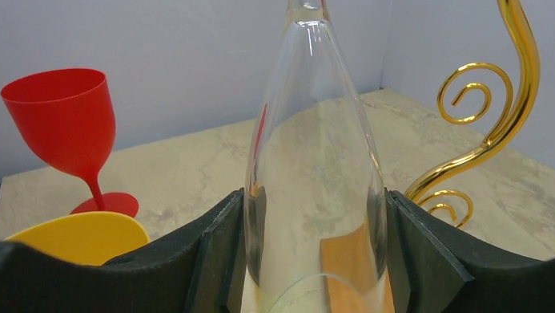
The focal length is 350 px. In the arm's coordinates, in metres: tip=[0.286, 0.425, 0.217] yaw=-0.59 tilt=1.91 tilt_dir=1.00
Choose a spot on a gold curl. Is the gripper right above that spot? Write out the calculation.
Gold curl: pixel (508, 124)
Where the gripper would land: below the image
Gap right in the image ≈ 0.105 m
Gap up in the image ≈ 0.053 m
Image right, in the arm's axes = (cos(yaw), sin(yaw)) = (cos(-0.59), sin(-0.59)) = (0.831, -0.556)
Image up, in the arm's axes = (-sin(yaw), cos(yaw)) = (0.556, 0.831)
Move = gap right × image right + gap up × image up = 0.105 × (0.831, -0.556) + 0.053 × (0.556, 0.831) = (0.117, -0.014) m
Target = tip + move = (0.286, 0.425) + (0.117, -0.014) = (0.403, 0.411) m
Length of the move = √(0.117² + (-0.014)²) = 0.118 m
Lined up (within 0.02 m)? 0.118 ≥ 0.02, so no
